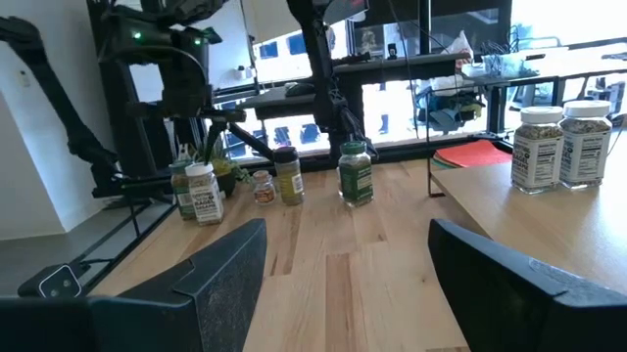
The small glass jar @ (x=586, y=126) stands 5.9 inches high.
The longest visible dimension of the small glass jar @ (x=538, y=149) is 4.4 inches.
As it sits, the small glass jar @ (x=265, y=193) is 2.2 inches tall.
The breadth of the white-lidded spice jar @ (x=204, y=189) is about 1.9 inches.
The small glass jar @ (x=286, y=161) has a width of 1.7 inches.
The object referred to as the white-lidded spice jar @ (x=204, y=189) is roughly 4.4 inches long.
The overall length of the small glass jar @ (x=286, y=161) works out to 4.3 inches.
